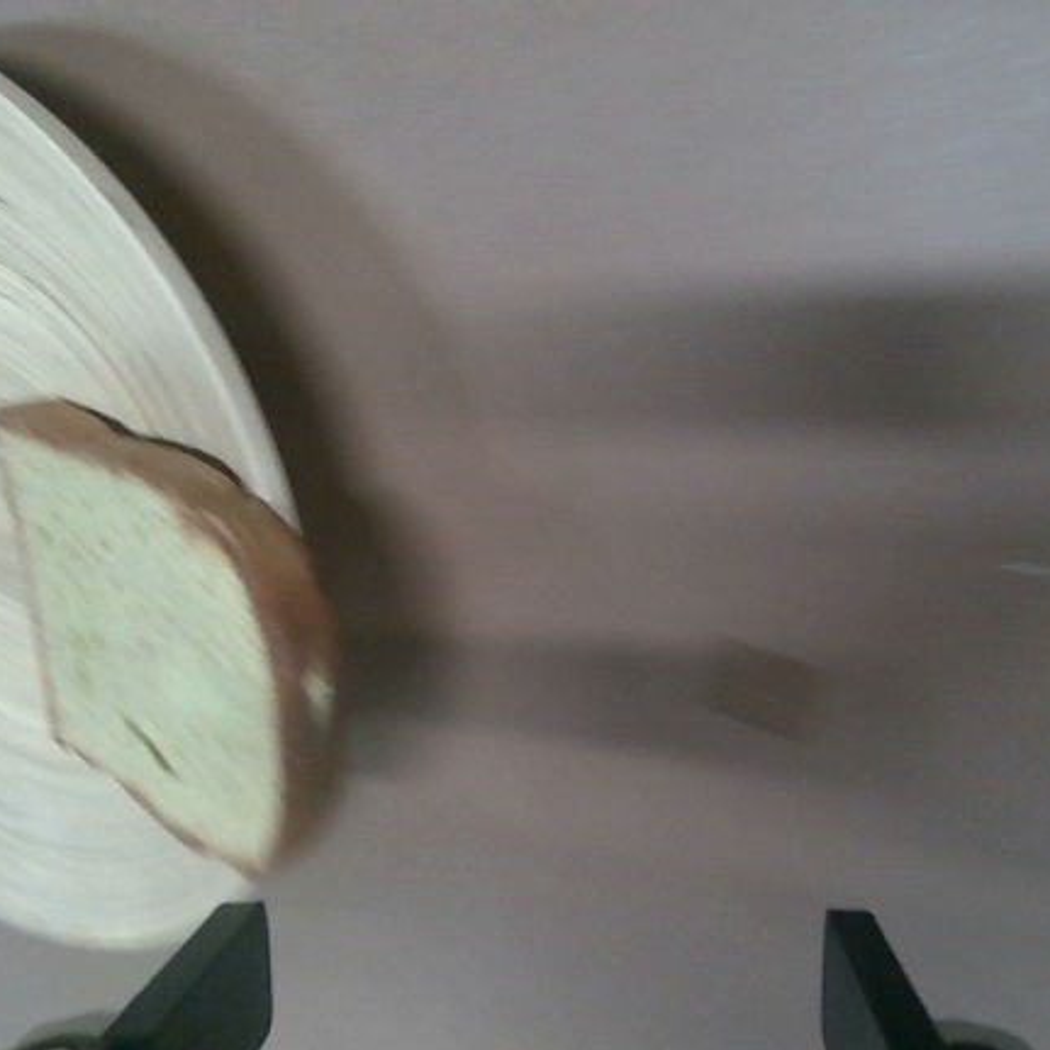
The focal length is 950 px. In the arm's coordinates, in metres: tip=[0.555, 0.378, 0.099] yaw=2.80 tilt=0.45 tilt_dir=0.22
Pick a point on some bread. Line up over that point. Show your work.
Bread: pixel (181, 610)
Spot straight below the gripper: (721, 685)
Gap right in the image: about -0.129 m
Gap up in the image: about 0.024 m
Image right, in the arm's axes = (cos(yaw), sin(yaw)) = (cos(2.80), sin(2.80)) = (-0.942, 0.335)
Image up, in the arm's axes = (-sin(yaw), cos(yaw)) = (-0.335, -0.942)
Move = gap right * image right + gap up * image up = -0.129 * (-0.942, 0.335) + 0.024 * (-0.335, -0.942) = (0.113, -0.066) m
Target = tip + move = (0.555, 0.378) + (0.113, -0.066) = (0.668, 0.312) m
Length of the move = sqrt(0.113^2 + (-0.066)^2) = 0.131 m
Lined up to begin with (within 0.02 m)? 0.131 >= 0.02, so no
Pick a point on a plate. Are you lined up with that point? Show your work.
Plate: pixel (3, 274)
Spot straight below the gripper: (721, 685)
Gap right in the image: about -0.214 m
Gap up in the image: about 0.106 m
Image right, in the arm's axes = (cos(yaw), sin(yaw)) = (cos(2.80), sin(2.80)) = (-0.942, 0.335)
Image up, in the arm's axes = (-sin(yaw), cos(yaw)) = (-0.335, -0.942)
Move = gap right * image right + gap up * image up = -0.214 * (-0.942, 0.335) + 0.106 * (-0.335, -0.942) = (0.166, -0.172) m
Target = tip + move = (0.555, 0.378) + (0.166, -0.172) = (0.721, 0.206) m
Length of the move = sqrt(0.166^2 + (-0.172)^2) = 0.239 m
Lined up (within 0.02 m)? 0.239 >= 0.02, so no
